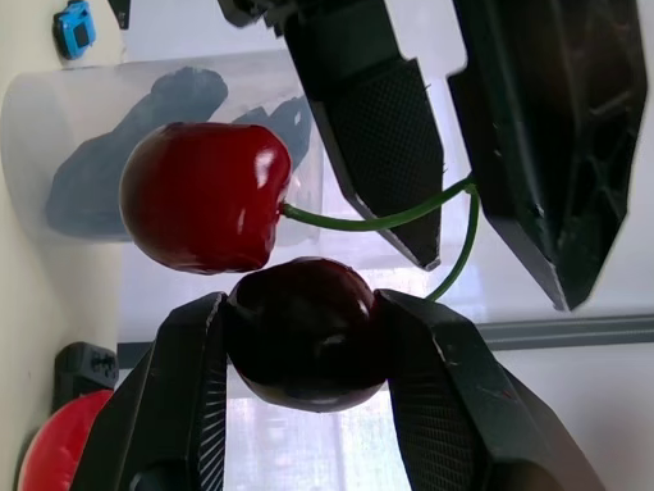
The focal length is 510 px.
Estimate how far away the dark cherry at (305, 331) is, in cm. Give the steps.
Physical size ~ 2.9 cm
Opposite edges: (294, 260), (319, 412)
Size in pixels = sqrt((319 - 294)**2 + (412 - 260)**2) = 154 px
Distance from the camera = focal length * physical size / size in pixels = 510 * 2.9 / 154 = 9.6 cm
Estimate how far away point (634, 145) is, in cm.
7.1
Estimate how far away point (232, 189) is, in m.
0.091
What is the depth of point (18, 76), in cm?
41.8
